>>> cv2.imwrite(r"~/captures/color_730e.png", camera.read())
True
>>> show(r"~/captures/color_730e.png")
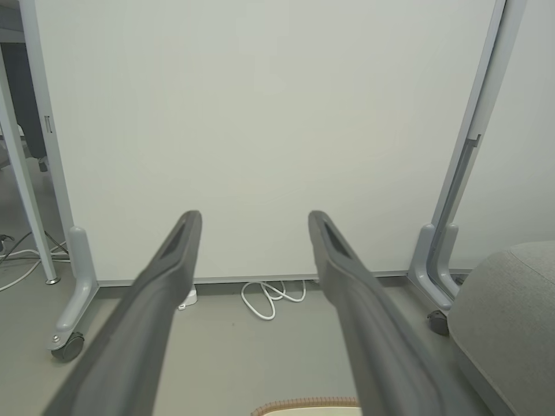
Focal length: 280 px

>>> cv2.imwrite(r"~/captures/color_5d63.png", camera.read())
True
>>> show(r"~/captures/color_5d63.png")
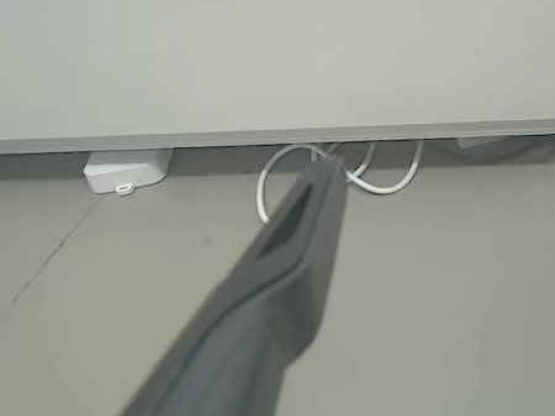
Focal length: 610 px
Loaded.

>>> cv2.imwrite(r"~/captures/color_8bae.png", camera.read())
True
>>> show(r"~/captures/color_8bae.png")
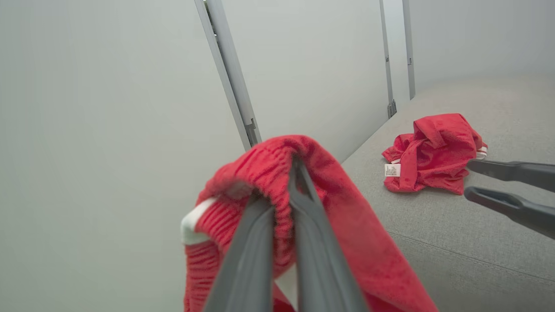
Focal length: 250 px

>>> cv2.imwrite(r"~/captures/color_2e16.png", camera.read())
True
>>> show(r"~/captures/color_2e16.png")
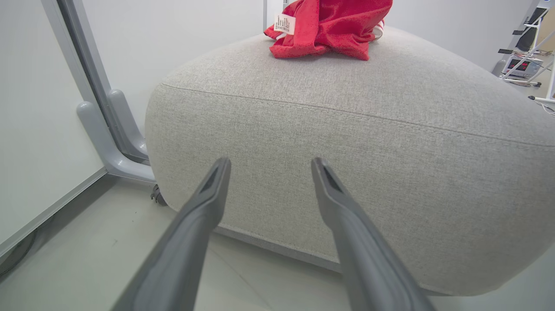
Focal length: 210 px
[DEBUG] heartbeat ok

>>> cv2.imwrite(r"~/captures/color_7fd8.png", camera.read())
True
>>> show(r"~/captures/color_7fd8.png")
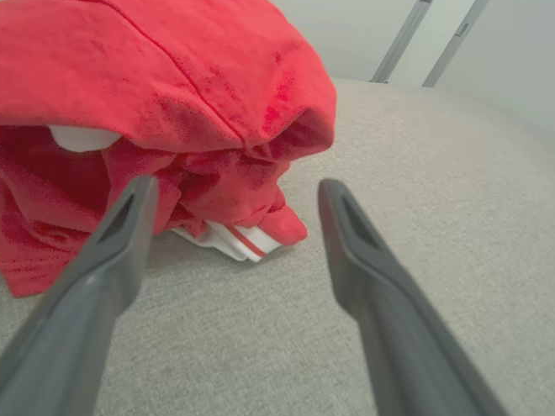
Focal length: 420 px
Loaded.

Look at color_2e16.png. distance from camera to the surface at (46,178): 15.4 inches
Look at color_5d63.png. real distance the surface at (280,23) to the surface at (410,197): 9.4 inches
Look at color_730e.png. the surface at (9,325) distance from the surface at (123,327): 36.7 inches
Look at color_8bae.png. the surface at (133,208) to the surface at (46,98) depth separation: 4.8 inches
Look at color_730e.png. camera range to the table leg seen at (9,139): 26.4 inches
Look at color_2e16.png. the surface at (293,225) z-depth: 11.3 inches
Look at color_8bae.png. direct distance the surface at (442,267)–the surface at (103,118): 25.9 inches
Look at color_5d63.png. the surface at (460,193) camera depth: 26.4 inches
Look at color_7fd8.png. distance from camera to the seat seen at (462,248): 13.3 inches
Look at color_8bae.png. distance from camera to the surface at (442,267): 14.0 inches
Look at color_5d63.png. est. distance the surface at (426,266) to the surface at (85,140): 17.8 inches
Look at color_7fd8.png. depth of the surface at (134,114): 5.1 inches
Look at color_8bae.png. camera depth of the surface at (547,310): 10.6 inches
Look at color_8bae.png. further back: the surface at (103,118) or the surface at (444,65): the surface at (444,65)
